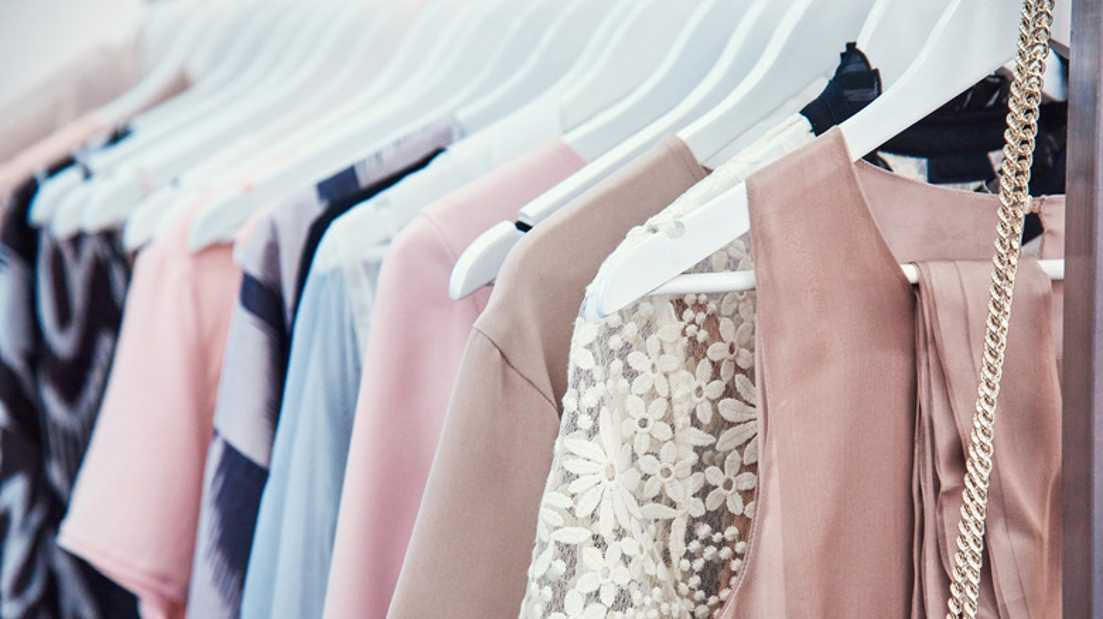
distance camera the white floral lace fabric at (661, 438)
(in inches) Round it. approx. 35in
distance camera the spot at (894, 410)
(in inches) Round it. approx. 35in
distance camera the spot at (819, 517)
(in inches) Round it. approx. 34in
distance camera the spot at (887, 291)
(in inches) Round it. approx. 34in
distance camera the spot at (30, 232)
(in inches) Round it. approx. 51in
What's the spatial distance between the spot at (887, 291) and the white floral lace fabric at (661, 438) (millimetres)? approx. 180mm
